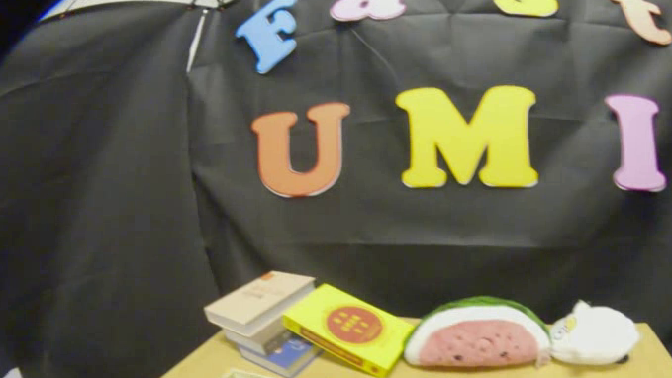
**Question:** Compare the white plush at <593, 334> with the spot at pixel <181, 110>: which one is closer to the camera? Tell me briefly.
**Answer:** That would be the white plush at <593, 334>.

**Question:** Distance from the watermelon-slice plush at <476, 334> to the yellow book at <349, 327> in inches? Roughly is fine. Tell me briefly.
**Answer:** I'd say 11 inches.

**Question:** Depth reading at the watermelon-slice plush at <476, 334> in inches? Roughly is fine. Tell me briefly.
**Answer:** It's roughly 19 inches from the lens.

